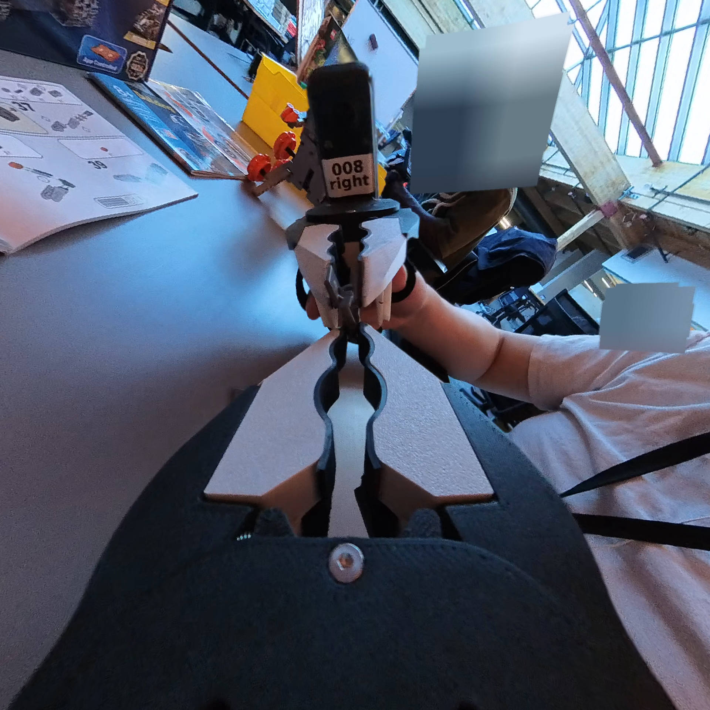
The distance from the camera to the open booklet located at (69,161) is 0.206 meters.
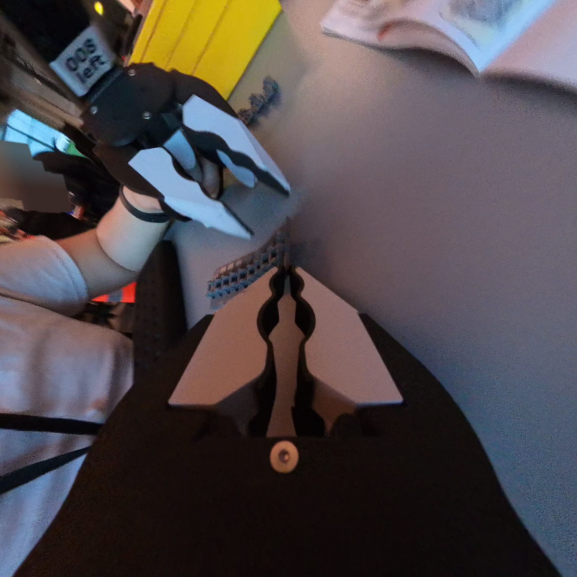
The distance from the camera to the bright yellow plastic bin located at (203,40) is 0.285 meters.
